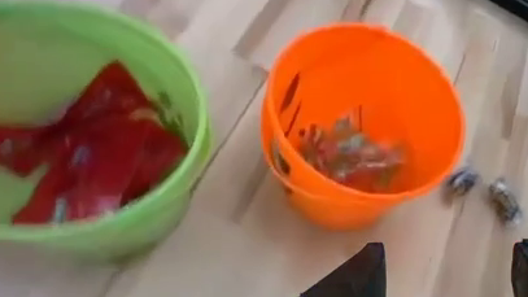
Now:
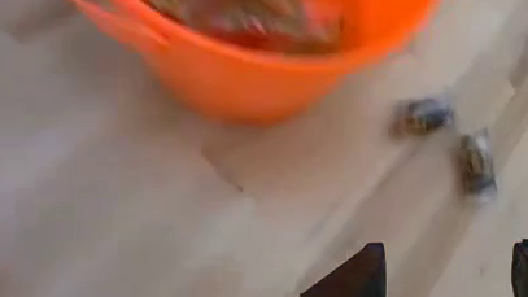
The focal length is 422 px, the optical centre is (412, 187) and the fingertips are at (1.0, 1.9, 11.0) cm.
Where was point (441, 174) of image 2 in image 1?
[483, 216]
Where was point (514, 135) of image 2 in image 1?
[520, 171]
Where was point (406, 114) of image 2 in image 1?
[450, 187]
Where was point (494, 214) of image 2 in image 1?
[526, 229]
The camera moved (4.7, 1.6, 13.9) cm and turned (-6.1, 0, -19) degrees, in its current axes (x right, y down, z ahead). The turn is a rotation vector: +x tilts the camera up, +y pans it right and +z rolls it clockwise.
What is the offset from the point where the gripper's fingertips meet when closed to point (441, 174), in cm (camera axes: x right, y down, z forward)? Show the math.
In image 1: (483, 216)
Lens distortion: small
With the camera's turn undone = (483, 216) rotated by (6.1, 0, 19) degrees = (477, 193)
Parallax in x = 477 - 441 = 36 px
Pixels from centre = 477 - 412 = 65 px
Depth = (focal length * move right - pixels from centre * move ahead) / parallax = (422 * 4.7 - 65 * 13.9) / 36 = (1983.4 - 903.5) / 36 = 1079.9 / 36 = 30.0 cm
Right of the camera = (x - centre x) * depth / focal length = (441 - 412) * 30.0 / 422 = 2.1 cm
Down from the camera = (y - centre y) * depth / focal length = (174 - 187) * 30.0 / 422 = -0.9 cm
Offset = (right, down, depth) - fingertips = (2.1, -0.9, 30.0) - (1.0, 1.9, 11.0) = (1.1, -2.8, 19.0) cm
Between the fingers? no
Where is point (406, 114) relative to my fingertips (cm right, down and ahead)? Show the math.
In image 1: (450, 187)
Lens distortion: small
With the camera's turn undone = (450, 187) rotated by (6.1, 0, 19) degrees = (455, 155)
Parallax in x = 455 - 406 = 49 px
Pixels from centre = 455 - 412 = 43 px
Depth = (focal length * move right - pixels from centre * move ahead) / parallax = (422 * 4.7 - 43 * 13.9) / 49 = (1983.4 - 597.7) / 49 = 1385.7 / 49 = 28.3 cm
Right of the camera = (x - centre x) * depth / focal length = (406 - 412) * 28.3 / 422 = -0.4 cm
Down from the camera = (y - centre y) * depth / focal length = (114 - 187) * 28.3 / 422 = -4.9 cm
Offset = (right, down, depth) - fingertips = (-0.4, -4.9, 28.3) - (1.0, 1.9, 11.0) = (-1.4, -6.8, 17.3) cm
Between the fingers? no
